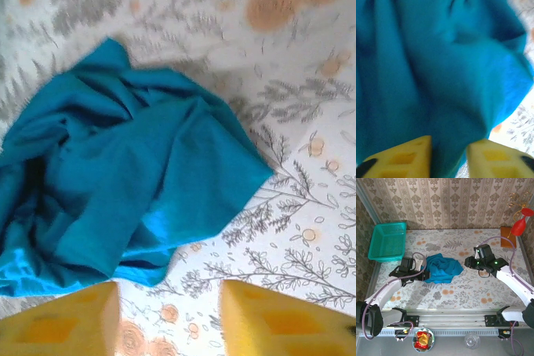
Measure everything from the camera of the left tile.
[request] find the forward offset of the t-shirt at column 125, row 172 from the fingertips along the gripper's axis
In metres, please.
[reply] Around 0.143 m.
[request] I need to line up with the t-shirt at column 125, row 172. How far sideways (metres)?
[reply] 0.031 m left.
